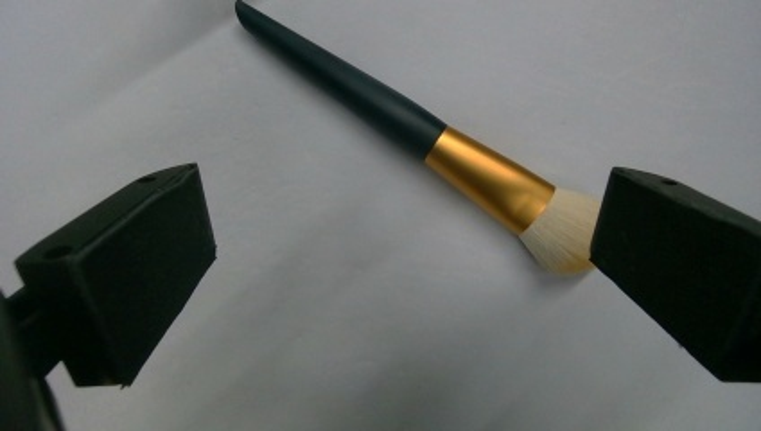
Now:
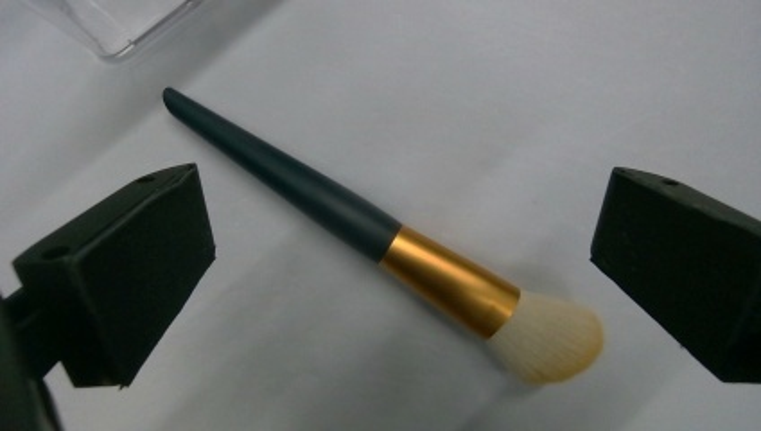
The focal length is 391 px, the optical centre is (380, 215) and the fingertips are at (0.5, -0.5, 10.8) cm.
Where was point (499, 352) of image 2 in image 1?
[533, 245]
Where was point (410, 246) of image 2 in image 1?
[455, 143]
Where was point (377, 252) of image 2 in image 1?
[423, 150]
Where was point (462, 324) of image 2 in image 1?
[501, 219]
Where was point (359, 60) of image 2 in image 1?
out of view
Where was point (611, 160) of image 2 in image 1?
[628, 92]
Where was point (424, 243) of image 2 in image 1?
[469, 142]
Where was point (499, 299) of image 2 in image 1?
[535, 191]
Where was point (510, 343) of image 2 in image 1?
[544, 234]
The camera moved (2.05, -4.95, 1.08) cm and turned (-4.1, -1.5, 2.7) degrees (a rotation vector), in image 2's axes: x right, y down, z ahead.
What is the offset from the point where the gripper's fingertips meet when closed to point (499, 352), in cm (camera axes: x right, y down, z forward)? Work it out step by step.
In image 1: (533, 245)
Lens distortion: small
With the camera's turn undone = (533, 245) rotated by (4.1, 1.5, -2.7) degrees = (545, 210)
Disparity in y = 210 − 352 = -142 px
Pixels from centre = 210 − 215 = -5 px
Depth = (focal length × move down − pixels from centre × move ahead) / disparity = (391 × (-4.95) − (-5) × 1.08) / (-142) = (-1935.45 − (-5.4)) / (-142) = -1930.05 / (-142) = 13.6 cm
Right of the camera = (x − centre x) × depth / focal length = (499 − 380) × 13.6 / 391 = 4.1 cm
Down from the camera = (y − centre y) × depth / focal length = (352 − 215) × 13.6 / 391 = 4.8 cm
Offset = (right, down, depth) − fingertips = (4.1, 4.8, 13.6) − (0.5, -0.5, 10.8) = (3.6, 5.3, 2.8) cm
Would the fingertips close on that exact spot? no
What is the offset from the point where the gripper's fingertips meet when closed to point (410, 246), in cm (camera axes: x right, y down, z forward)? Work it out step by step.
In image 1: (455, 143)
Lens distortion: small
With the camera's turn undone = (455, 143) rotated by (4.1, 1.5, -2.7) degrees = (463, 109)
Disparity in y = 109 − 246 = -137 px
Pixels from centre = 109 − 215 = -106 px
Depth = (focal length × move down − pixels from centre × move ahead) / disparity = (391 × (-4.95) − (-106) × 1.08) / (-137) = (-1935.45 − (-114.48)) / (-137) = -1820.97 / (-137) = 13.3 cm
Right of the camera = (x − centre x) × depth / focal length = (410 − 380) × 13.3 / 391 = 1.0 cm
Down from the camera = (y − centre y) × depth / focal length = (246 − 215) × 13.3 / 391 = 1.1 cm
Offset = (right, down, depth) − fingertips = (1.0, 1.1, 13.3) − (0.5, -0.5, 10.8) = (0.5, 1.6, 2.5) cm
Would the fingertips close on that exact spot? no
